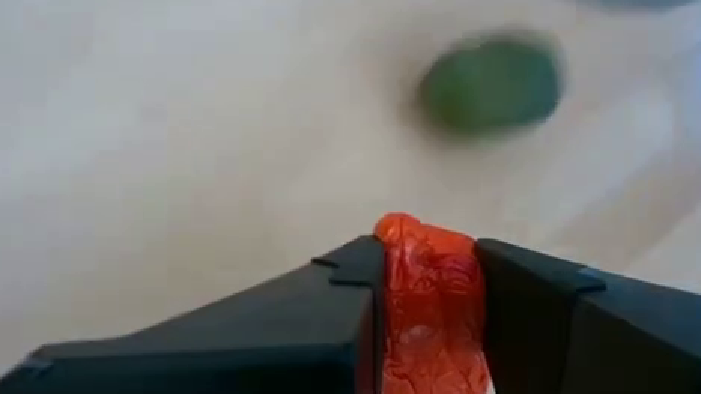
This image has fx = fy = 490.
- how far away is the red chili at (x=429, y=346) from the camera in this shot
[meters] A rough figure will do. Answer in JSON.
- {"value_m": 0.10}
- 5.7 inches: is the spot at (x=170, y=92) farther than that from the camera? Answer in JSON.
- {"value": true}
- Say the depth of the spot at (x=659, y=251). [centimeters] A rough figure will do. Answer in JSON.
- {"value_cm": 31}
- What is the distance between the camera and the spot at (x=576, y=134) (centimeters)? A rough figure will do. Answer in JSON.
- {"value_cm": 29}
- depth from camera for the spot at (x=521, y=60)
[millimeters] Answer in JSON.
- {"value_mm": 225}
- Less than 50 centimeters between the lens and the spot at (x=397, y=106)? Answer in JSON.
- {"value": true}
